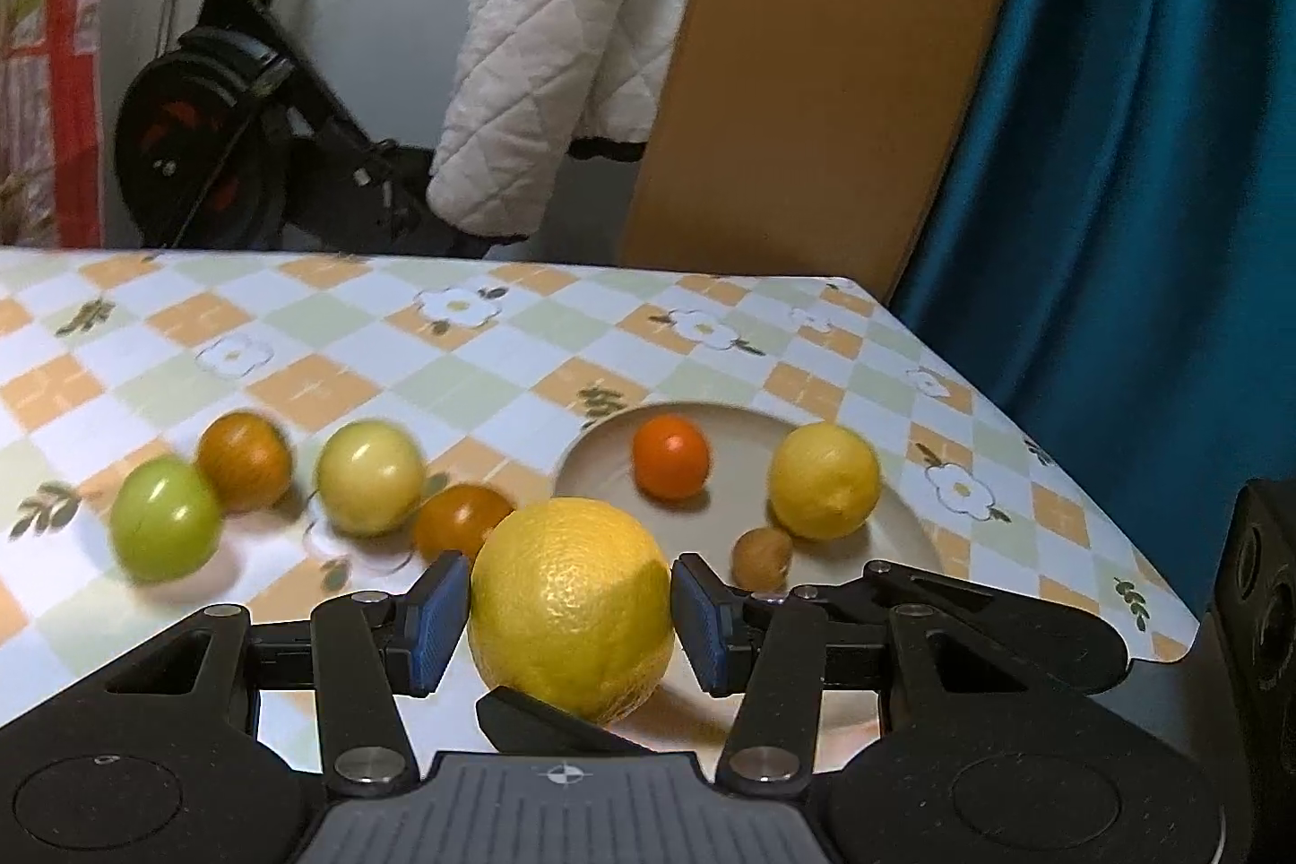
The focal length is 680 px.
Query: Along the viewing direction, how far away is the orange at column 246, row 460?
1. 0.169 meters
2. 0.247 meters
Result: 2
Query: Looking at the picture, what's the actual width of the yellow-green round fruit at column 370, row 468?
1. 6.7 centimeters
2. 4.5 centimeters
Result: 2
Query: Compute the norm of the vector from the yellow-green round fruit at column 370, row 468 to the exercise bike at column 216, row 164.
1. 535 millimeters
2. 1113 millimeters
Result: 2
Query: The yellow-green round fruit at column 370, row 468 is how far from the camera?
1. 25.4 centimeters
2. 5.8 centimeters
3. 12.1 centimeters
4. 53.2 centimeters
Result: 1
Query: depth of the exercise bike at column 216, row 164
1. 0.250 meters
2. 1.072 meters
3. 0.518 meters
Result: 2
